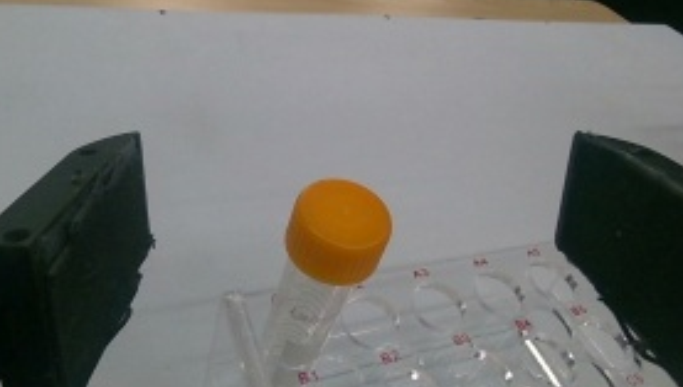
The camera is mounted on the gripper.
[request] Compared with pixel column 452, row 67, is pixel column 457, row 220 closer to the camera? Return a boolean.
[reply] true
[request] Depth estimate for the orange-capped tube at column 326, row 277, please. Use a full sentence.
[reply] The orange-capped tube at column 326, row 277 sits 11.3 cm from the camera.
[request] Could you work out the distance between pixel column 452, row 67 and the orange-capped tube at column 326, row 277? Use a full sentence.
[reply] Going straight from pixel column 452, row 67 to the orange-capped tube at column 326, row 277 covers 36.0 cm.
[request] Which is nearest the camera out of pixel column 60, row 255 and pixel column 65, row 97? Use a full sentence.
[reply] When pixel column 60, row 255 and pixel column 65, row 97 are compared by distance to the camera, the closer is pixel column 60, row 255.
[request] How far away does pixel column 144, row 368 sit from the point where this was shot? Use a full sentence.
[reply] The distance from the camera to pixel column 144, row 368 is 19.9 cm.
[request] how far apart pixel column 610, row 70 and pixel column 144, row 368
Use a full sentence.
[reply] The vector from pixel column 610, row 70 to pixel column 144, row 368 has a length of 49.3 cm.
